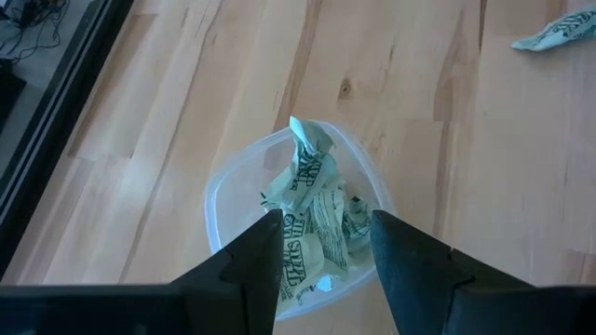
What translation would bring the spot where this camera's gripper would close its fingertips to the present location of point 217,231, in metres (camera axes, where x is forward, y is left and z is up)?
(0.044, 0.053, -0.012)

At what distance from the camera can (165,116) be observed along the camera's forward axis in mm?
268

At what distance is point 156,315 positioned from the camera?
0.117 ft

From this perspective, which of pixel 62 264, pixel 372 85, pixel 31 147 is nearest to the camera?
pixel 372 85

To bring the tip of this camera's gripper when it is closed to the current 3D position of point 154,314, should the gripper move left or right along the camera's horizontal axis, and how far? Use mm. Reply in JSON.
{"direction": "left", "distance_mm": 27}

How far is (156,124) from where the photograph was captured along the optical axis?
0.268 meters

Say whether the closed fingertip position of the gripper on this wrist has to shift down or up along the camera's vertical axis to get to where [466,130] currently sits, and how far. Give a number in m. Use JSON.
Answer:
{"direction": "up", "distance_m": 0.043}

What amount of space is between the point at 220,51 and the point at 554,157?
0.845 feet

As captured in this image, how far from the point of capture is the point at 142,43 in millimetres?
313

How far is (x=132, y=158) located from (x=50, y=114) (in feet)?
0.377

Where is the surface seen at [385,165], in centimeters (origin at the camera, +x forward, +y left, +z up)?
(19.0, -5.3, 0.3)

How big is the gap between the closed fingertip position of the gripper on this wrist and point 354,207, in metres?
0.061

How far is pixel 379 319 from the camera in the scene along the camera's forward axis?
0.164 metres

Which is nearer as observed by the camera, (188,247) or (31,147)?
(188,247)

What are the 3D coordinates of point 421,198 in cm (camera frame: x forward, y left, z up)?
(17.7, -7.1, -1.7)

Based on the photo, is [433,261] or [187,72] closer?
[433,261]

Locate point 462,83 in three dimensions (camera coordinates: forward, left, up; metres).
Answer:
(0.190, -0.103, 0.055)

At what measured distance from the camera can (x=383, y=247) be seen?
0.302ft

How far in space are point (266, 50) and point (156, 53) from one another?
0.126 metres

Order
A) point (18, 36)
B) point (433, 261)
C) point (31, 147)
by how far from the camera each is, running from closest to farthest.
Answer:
point (433, 261) < point (31, 147) < point (18, 36)

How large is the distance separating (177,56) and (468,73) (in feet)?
0.824

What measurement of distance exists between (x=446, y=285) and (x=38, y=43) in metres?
2.882

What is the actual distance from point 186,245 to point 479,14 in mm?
259

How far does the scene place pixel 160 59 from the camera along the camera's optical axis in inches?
11.64

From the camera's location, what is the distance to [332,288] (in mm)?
160

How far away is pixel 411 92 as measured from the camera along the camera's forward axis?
0.655ft
